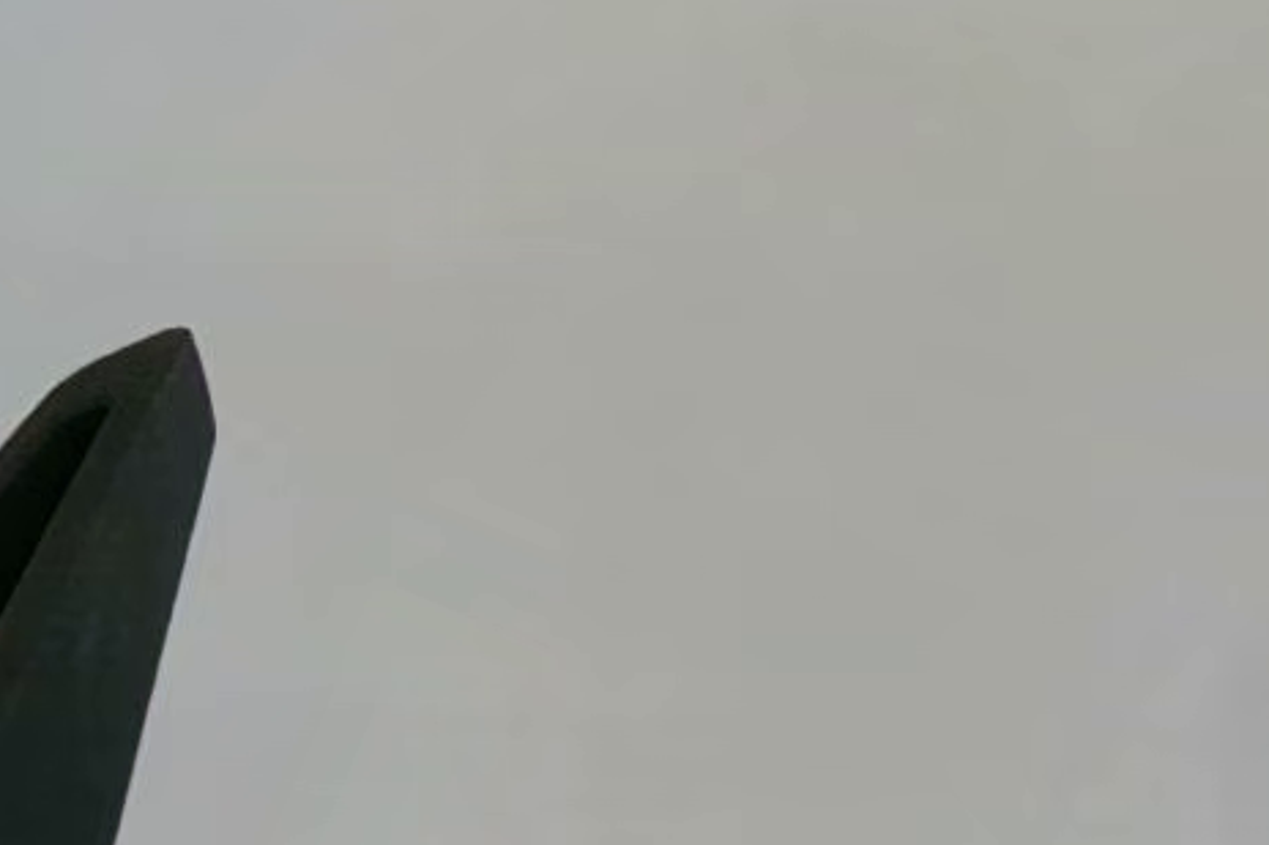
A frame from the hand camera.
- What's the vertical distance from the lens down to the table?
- Approximately 273mm
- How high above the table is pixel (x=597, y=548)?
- Approximately 0mm
